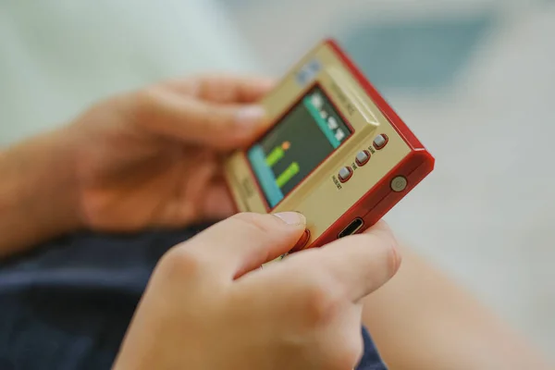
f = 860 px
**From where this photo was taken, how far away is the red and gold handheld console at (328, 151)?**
Close to 30.2cm.

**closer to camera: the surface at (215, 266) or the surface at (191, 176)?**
The surface at (215, 266) is in front.

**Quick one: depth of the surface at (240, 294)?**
Close to 25.1cm.

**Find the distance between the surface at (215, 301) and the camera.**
The camera is 25.4cm from the surface at (215, 301).

